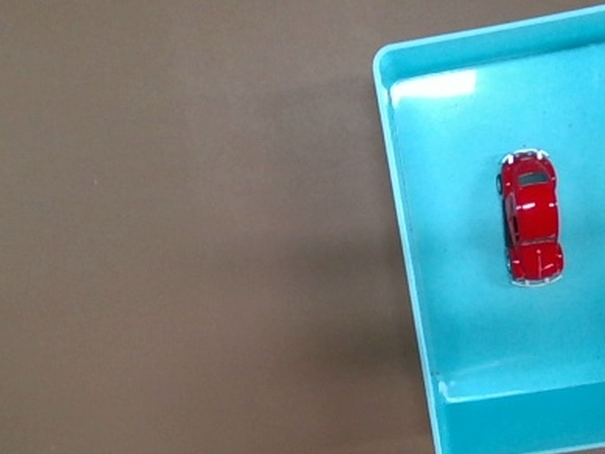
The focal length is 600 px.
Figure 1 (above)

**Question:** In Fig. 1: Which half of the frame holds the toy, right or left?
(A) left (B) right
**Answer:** B

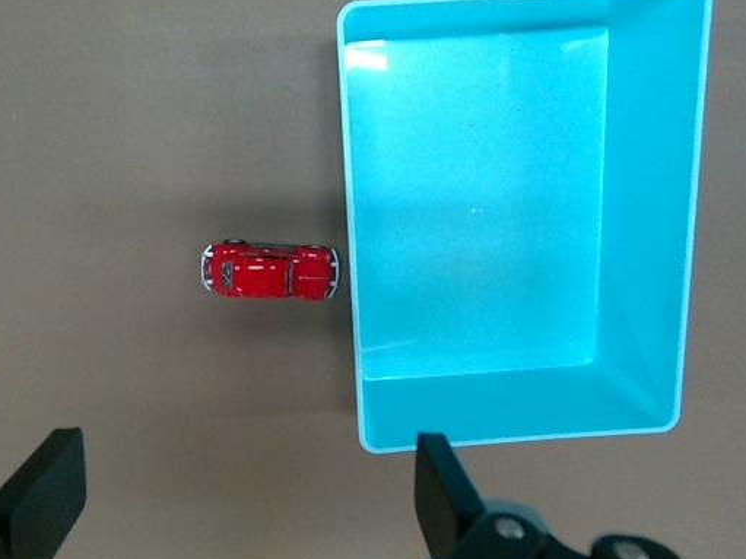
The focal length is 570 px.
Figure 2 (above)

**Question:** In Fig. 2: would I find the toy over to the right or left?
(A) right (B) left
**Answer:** B

